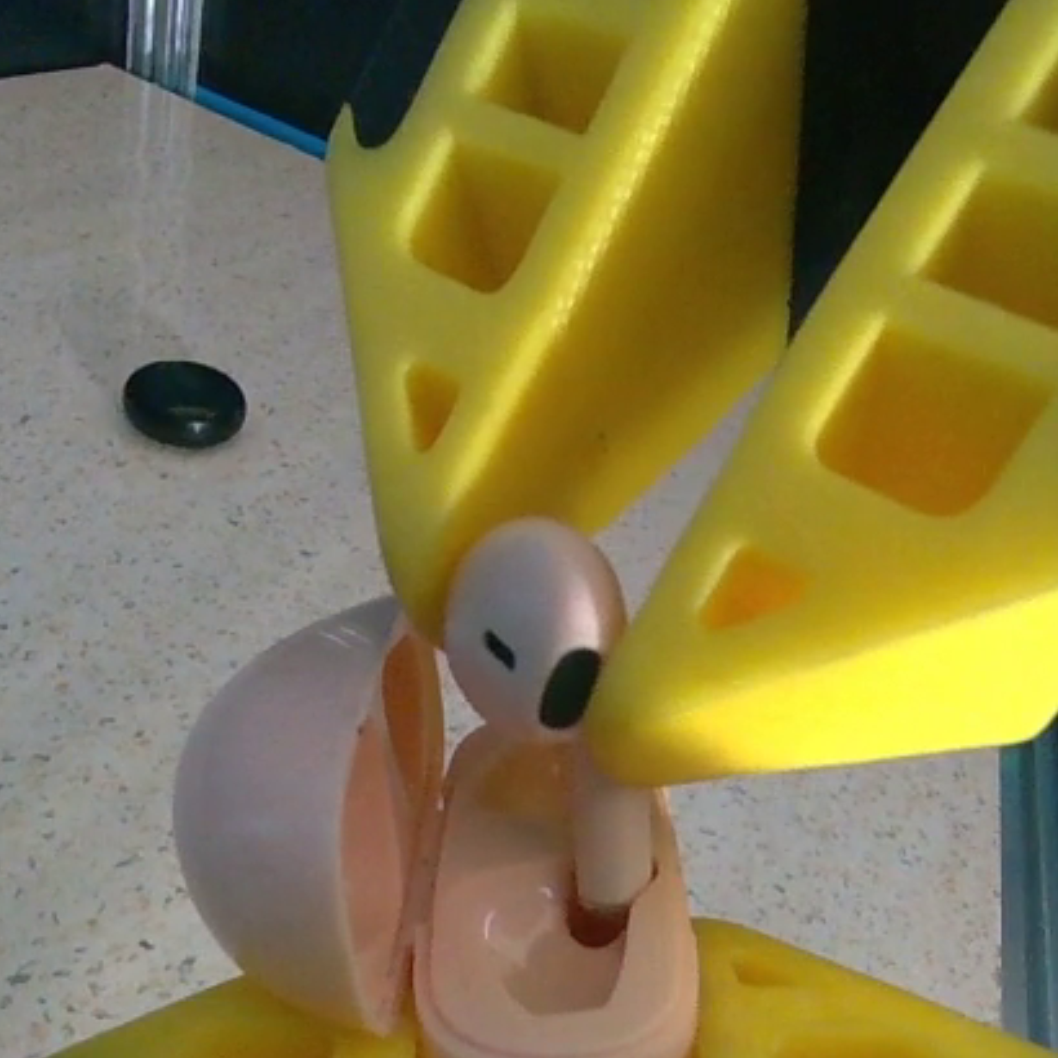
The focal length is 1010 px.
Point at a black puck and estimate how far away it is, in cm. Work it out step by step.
Pixel: (181, 403)
Endpoints: (125, 405), (243, 405)
Apparent size = 243 - 125 = 118 px
Physical size ≈ 4.7 cm
Depth = focal length × physical size / apparent size = 1010 × 4.7 / 118 = 40.2 cm
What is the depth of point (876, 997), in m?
0.070
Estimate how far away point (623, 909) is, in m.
0.075
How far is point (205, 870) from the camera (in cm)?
6.5
